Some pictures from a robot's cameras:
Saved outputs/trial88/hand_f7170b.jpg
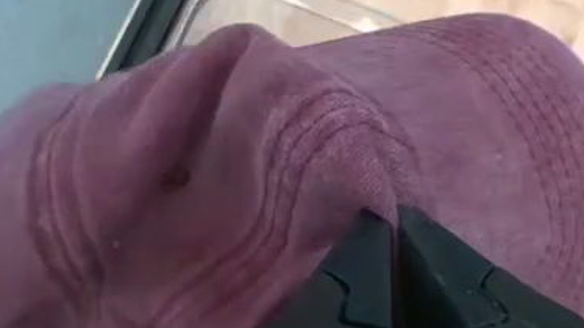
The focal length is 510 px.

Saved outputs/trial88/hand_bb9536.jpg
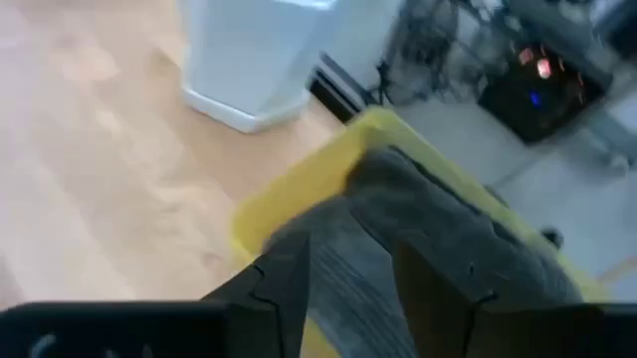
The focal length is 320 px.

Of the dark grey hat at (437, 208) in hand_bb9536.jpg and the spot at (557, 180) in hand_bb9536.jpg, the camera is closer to the dark grey hat at (437, 208) in hand_bb9536.jpg.
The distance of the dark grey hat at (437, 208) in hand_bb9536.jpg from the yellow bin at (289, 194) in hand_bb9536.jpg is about 0.11 meters.
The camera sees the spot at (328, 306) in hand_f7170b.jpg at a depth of 0.06 meters.
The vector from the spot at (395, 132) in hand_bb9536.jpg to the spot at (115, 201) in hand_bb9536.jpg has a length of 0.23 meters.
